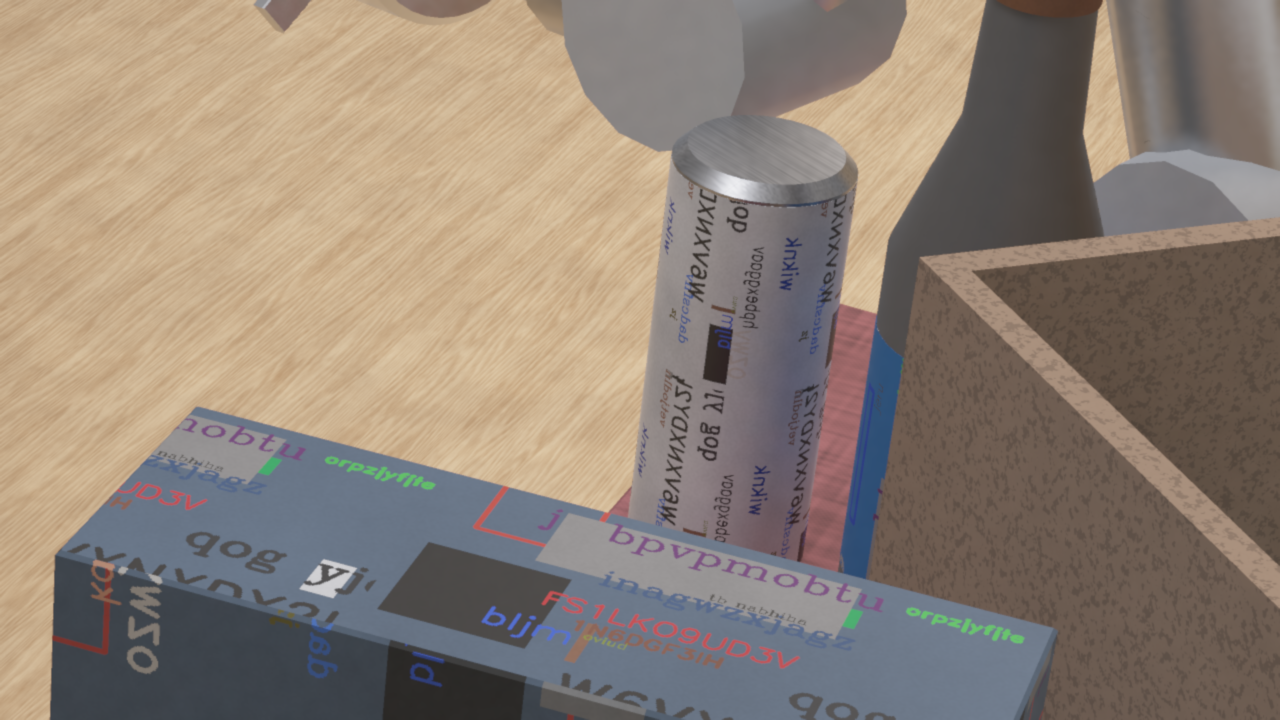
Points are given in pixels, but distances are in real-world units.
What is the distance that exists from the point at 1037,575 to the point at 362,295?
1.786 m

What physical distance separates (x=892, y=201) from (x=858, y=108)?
166 mm

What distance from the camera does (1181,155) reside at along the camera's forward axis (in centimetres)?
101.1

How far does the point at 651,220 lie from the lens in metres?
2.652

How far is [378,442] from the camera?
232.7cm

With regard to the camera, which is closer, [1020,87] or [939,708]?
[939,708]

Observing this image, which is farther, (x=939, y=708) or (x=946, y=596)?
(x=946, y=596)

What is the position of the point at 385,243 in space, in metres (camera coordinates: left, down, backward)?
(0.181, -0.083, -2.575)

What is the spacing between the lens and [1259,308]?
0.807 m

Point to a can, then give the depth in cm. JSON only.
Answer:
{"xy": [743, 331], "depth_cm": 101.3}

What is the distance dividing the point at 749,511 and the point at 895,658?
41.3 cm

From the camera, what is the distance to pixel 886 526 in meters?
0.799

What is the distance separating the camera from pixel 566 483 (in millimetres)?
2306

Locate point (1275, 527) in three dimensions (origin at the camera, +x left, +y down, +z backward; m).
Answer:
(-0.148, 0.039, -0.842)

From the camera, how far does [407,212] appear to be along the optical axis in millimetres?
2622

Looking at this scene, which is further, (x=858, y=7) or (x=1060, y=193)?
(x=858, y=7)

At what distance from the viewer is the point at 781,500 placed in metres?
1.046

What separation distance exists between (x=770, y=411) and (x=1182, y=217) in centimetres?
12.8
